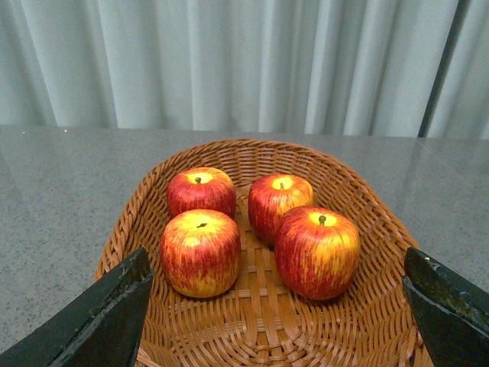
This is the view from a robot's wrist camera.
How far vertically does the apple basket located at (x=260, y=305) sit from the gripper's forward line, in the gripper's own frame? down 5.5 inches
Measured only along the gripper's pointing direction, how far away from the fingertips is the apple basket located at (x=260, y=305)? 3.6 inches
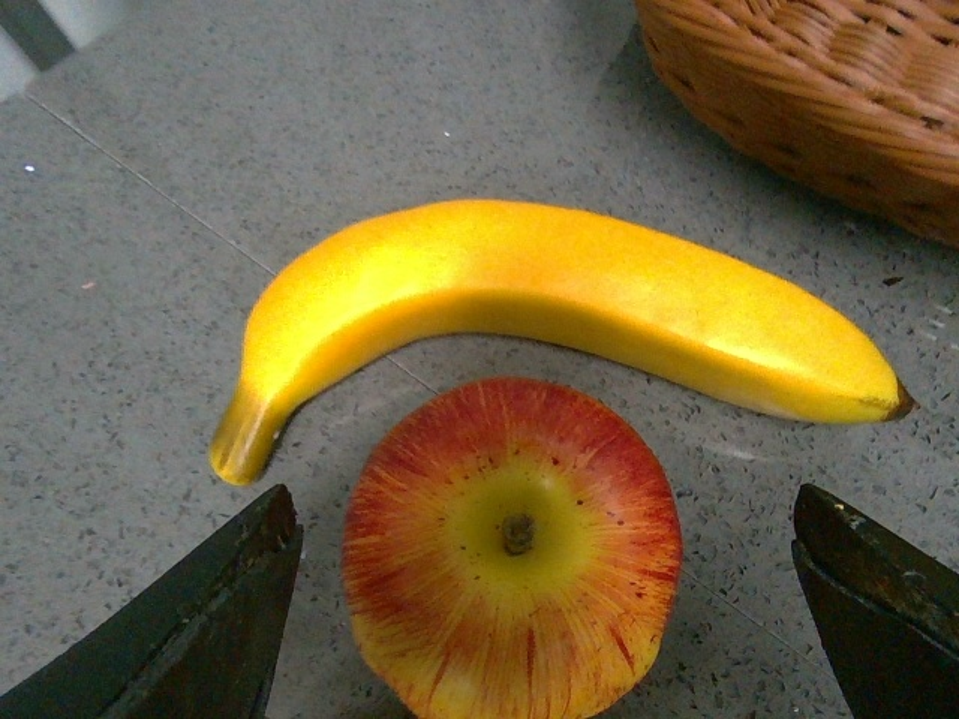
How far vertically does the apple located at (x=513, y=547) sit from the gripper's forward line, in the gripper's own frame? down 0.4 inches
